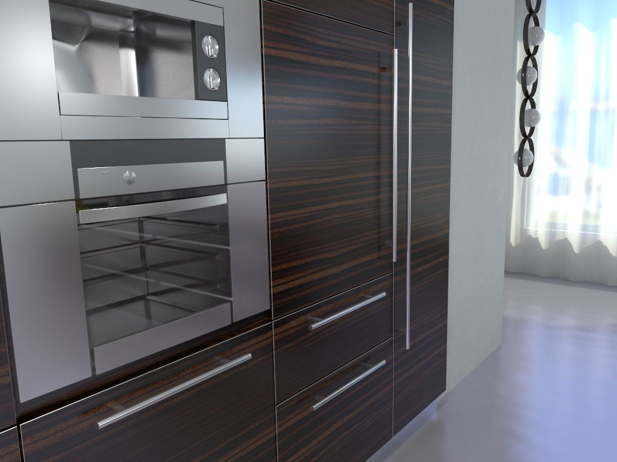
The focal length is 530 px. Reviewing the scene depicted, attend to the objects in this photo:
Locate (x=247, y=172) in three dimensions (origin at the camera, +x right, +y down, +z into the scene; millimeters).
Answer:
(-181, -176, 1601)

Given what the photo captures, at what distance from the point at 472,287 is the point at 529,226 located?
279cm

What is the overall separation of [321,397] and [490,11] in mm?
2489

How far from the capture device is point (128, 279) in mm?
1308

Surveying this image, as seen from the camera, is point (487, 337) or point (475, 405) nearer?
point (475, 405)

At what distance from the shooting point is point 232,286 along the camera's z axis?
1.59 metres

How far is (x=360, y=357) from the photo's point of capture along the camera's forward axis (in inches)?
86.9

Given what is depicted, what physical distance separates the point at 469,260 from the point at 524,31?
2265 mm

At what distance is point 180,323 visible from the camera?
1448 mm

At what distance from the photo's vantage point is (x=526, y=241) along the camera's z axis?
5758mm

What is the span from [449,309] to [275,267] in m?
1.65

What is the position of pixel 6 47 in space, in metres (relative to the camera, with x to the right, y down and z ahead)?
(-0.59, -0.36, 1.05)

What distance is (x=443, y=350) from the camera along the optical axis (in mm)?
2880

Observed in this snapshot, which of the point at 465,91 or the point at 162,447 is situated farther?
the point at 465,91

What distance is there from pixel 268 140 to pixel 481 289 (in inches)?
89.6

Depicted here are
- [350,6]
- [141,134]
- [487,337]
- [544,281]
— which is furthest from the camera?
[544,281]

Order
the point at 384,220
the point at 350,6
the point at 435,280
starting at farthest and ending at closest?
the point at 435,280, the point at 384,220, the point at 350,6

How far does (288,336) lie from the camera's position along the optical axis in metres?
1.82

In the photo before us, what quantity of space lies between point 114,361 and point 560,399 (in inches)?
105

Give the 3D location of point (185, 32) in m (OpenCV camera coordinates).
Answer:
(-0.33, -0.53, 1.43)

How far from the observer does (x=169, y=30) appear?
1.47 m

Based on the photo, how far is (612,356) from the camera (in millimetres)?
3606

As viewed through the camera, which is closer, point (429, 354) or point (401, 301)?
point (401, 301)
